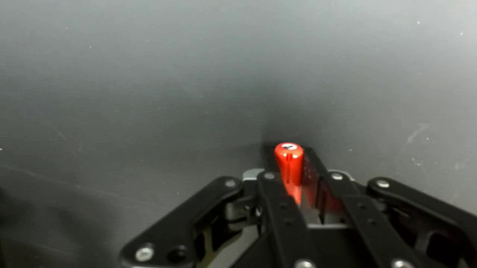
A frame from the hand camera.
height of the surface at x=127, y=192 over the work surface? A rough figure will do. 0 cm
